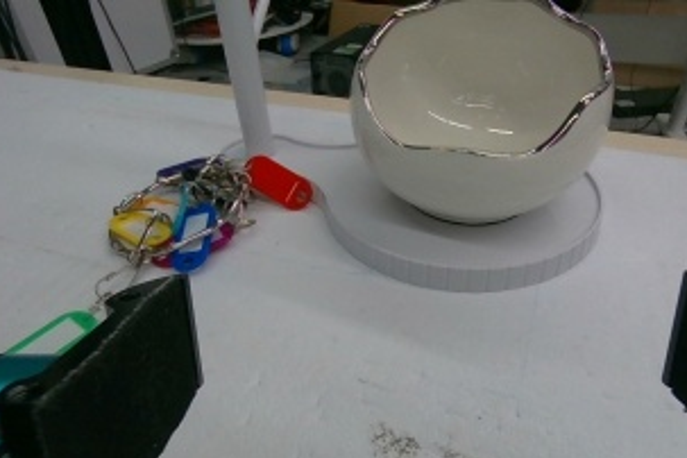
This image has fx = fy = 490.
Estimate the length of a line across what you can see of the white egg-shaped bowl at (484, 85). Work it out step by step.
True span ≈ 12.5 cm
Edge pixels: (352, 112), (611, 112)
Span in the image = 611 - 352 = 259 px
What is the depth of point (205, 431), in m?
0.193
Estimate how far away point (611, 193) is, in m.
0.322
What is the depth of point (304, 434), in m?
0.191
